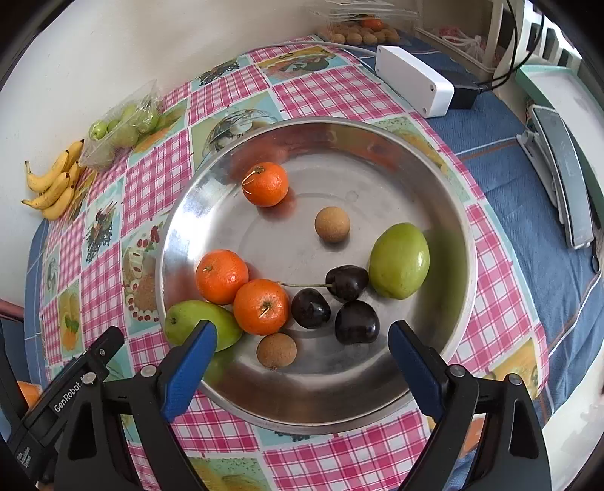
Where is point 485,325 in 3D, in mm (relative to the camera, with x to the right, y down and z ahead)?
(143, 51, 132)

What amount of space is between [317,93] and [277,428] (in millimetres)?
328

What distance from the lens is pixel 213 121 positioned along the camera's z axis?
0.25 metres

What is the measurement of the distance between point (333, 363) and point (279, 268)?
82 millimetres

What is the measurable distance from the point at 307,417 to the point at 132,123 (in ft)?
1.41

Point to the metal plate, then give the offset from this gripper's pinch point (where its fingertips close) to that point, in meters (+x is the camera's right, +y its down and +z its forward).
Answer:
(464, 302), offset (0.098, -0.011, -0.016)

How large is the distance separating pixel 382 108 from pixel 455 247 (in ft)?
0.58

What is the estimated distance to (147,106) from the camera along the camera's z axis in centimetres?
24.6

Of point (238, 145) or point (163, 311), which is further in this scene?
point (238, 145)

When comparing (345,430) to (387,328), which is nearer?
(345,430)

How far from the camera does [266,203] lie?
0.586 feet

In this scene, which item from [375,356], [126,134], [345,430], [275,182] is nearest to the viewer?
[345,430]

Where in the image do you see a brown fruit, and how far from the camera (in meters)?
(276, 350), 0.140 meters

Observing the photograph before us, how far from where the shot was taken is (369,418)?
10.7cm

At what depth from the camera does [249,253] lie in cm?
18.7

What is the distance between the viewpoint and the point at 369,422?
0.349 feet

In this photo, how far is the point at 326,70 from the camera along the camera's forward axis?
0.789 feet

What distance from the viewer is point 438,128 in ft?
0.61

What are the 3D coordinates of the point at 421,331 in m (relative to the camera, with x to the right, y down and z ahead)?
(0.081, 0.049, 0.136)
